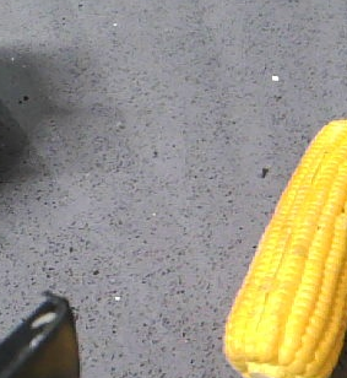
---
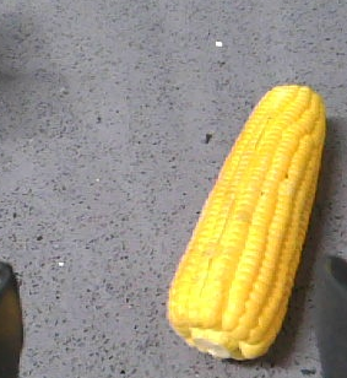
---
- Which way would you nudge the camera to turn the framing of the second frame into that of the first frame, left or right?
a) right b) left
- b) left
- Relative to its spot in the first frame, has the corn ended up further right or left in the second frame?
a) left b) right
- a) left
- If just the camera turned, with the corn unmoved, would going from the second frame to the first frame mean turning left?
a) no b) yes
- b) yes
